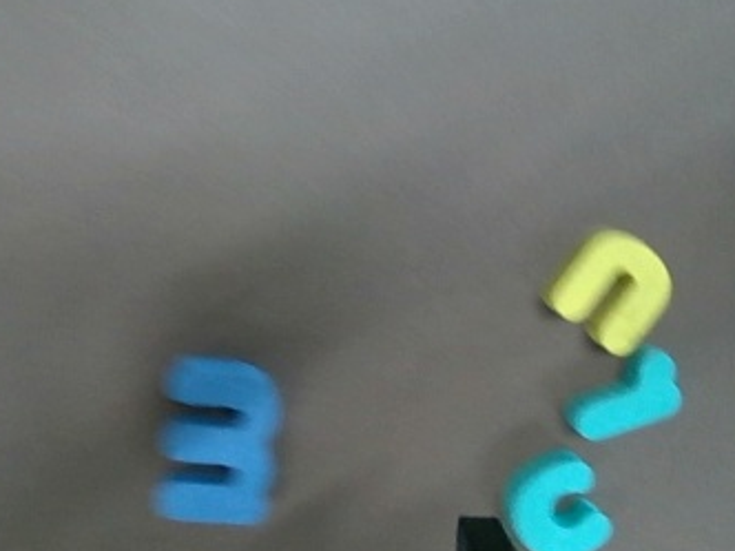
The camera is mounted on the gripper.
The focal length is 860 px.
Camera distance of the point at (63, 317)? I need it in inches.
Approx. 7 in.
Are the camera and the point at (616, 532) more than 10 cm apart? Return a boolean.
True
